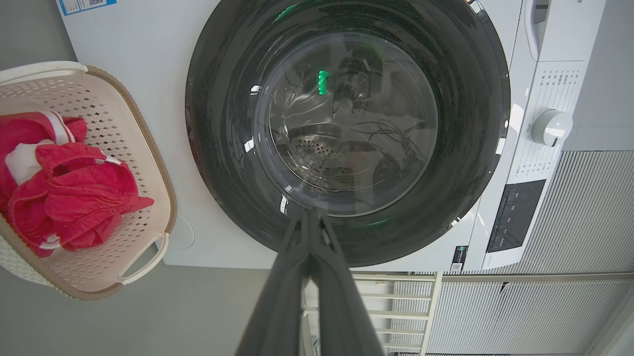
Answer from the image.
Q1. Looking at the picture, what's the actual width of the white round knob (m)? Use a full sentence.
A1. The width across the white round knob works out to 0.043 m.

Q2. Order the white round knob and the black panel by distance to the camera: which is closest? Use a full sentence.
A2. Comparing the white round knob with the black panel, the nearer to the camera is the white round knob.

Q3. What's the camera's distance to the perforated steel drum (m)? Use a full sentence.
A3. The camera depth at the perforated steel drum is 0.419 m.

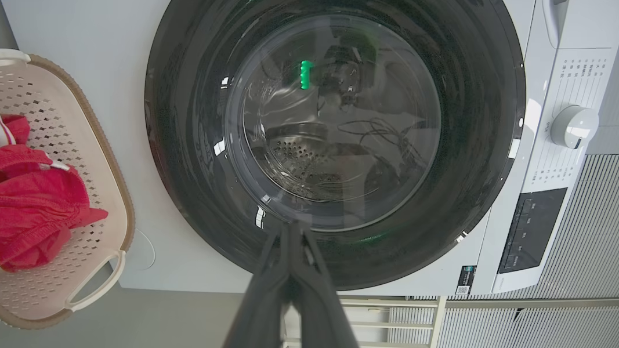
Q4. Looking at the picture, what's the actual width of the knob (m)? Use a full sentence.
A4. The width across the knob works out to 0.044 m.

Q5. Order the knob and the basket by distance to the camera: which is closest? Use a full sentence.
A5. Comparing the knob with the basket, the nearer to the camera is the knob.

Q6. What's the camera's distance to the door (m)? Use a full sentence.
A6. The camera depth at the door is 0.389 m.

